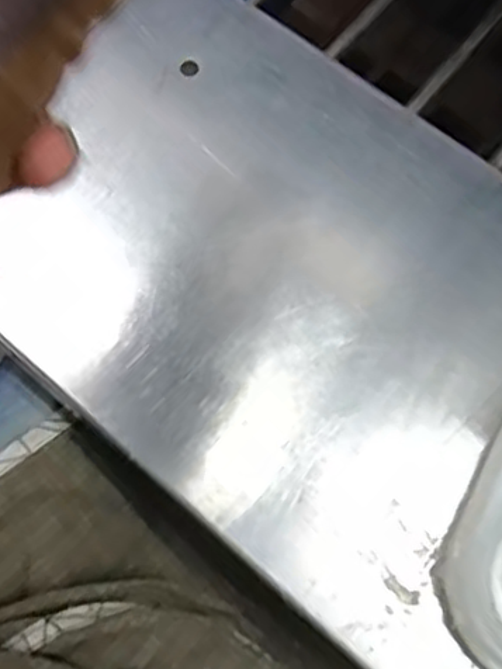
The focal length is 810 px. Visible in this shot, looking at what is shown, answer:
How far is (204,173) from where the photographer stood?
1.447ft

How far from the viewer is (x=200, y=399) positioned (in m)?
0.41

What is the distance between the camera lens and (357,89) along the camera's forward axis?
17.69 inches

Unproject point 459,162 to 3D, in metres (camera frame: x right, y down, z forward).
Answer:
(0.115, -0.095, 0.438)

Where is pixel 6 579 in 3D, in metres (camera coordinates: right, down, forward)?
(-0.138, 0.135, 0.488)

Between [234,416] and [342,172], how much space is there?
14.5 cm

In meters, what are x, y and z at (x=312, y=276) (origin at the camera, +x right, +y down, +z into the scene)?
(0.032, -0.031, 0.427)

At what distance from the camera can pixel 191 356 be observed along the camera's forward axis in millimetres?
415

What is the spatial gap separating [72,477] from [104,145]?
0.653 ft

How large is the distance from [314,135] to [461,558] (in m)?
0.23

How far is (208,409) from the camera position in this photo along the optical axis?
0.41m

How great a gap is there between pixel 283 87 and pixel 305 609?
0.883ft

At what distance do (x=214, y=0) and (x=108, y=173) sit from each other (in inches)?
4.97

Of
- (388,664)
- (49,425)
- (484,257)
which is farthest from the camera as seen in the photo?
(49,425)

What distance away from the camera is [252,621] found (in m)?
0.52

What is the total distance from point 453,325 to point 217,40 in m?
0.21

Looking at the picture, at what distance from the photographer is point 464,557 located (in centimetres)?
36.9

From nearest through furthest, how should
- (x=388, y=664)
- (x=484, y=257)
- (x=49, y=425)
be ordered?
(x=388, y=664) → (x=484, y=257) → (x=49, y=425)

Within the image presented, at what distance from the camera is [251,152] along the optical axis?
0.44 meters

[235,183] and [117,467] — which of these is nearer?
[235,183]

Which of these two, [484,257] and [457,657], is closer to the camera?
[457,657]

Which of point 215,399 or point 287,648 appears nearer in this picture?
point 215,399

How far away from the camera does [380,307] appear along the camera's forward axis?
42.1 centimetres
